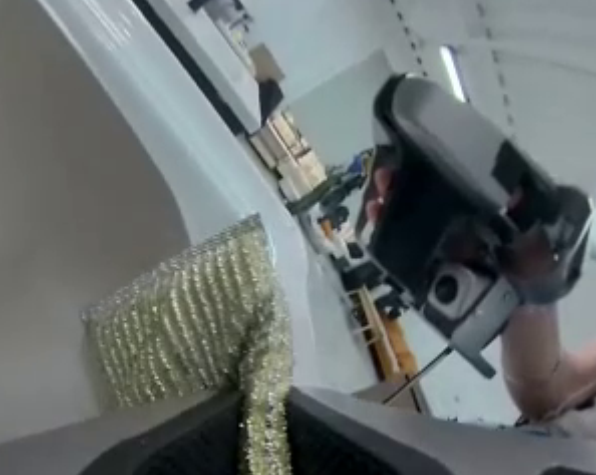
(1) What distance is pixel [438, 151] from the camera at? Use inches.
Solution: ~5.1 inches
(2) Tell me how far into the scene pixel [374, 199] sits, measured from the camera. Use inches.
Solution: ~6.9 inches
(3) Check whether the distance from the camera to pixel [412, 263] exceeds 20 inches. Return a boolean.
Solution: False
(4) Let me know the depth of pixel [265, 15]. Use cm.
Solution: ~365.2 centimetres
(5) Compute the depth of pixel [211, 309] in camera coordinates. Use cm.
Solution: ~11.3 centimetres
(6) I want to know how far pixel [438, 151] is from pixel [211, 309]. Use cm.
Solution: ~11.9 centimetres
